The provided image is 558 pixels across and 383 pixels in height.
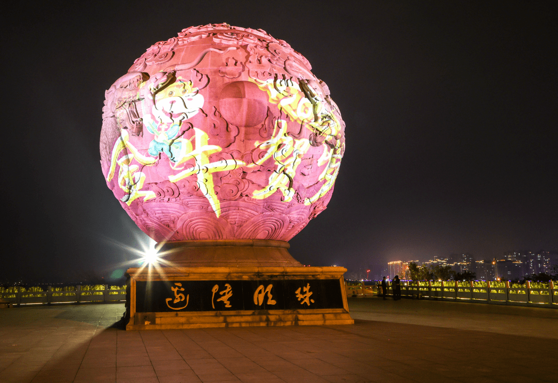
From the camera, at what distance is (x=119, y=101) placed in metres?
11.2

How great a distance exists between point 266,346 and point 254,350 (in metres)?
0.36

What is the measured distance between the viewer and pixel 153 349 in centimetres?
670

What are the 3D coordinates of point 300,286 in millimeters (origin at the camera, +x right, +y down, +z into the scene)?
(451, 1953, 10266)

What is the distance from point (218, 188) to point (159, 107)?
7.00 feet

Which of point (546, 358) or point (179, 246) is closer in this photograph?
point (546, 358)

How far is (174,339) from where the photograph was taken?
768 cm

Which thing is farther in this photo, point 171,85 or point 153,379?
point 171,85

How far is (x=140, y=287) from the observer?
954 cm

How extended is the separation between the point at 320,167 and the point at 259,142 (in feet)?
6.03

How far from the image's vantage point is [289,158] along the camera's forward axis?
10906 millimetres

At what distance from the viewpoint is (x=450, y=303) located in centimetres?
1828

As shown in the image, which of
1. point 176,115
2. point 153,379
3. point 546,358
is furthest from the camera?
point 176,115

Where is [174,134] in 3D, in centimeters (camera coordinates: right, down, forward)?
(-219, -119, 1045)

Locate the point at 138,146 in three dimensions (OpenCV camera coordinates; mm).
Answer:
(-3050, -977, 10867)

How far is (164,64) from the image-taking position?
36.7 ft

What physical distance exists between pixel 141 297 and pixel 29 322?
132 inches

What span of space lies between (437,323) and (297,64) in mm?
6547

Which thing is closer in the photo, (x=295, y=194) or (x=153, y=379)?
(x=153, y=379)

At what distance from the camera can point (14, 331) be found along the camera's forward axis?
9.21 meters

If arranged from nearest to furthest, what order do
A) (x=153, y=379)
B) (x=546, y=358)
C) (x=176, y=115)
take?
1. (x=153, y=379)
2. (x=546, y=358)
3. (x=176, y=115)

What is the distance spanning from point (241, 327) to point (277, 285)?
117 cm

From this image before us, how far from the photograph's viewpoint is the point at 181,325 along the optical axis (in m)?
9.35
